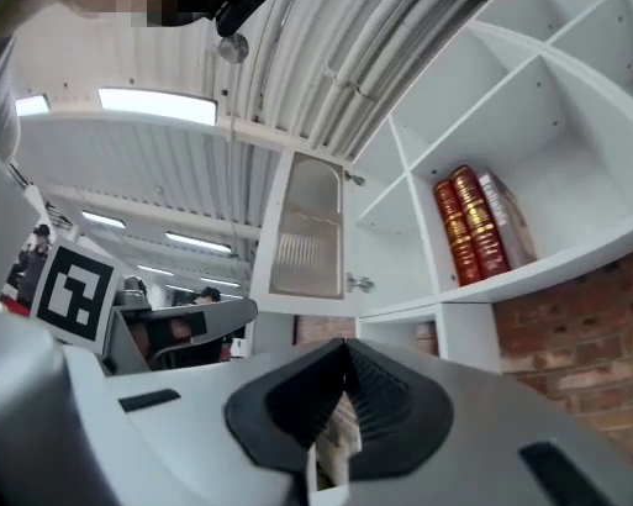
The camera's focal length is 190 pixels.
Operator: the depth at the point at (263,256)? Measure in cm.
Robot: 51.0
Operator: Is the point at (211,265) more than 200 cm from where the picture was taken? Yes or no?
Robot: yes
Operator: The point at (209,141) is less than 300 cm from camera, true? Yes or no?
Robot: yes
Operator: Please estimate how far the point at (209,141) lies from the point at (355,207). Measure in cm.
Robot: 204.1
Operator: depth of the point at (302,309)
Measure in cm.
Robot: 48.2
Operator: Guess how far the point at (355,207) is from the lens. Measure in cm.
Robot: 67.8
